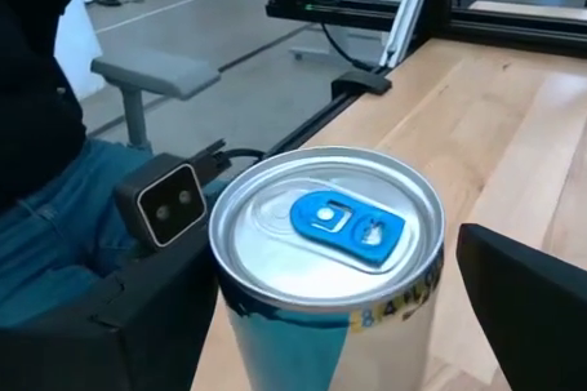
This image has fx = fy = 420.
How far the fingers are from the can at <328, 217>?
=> 1.8 cm.
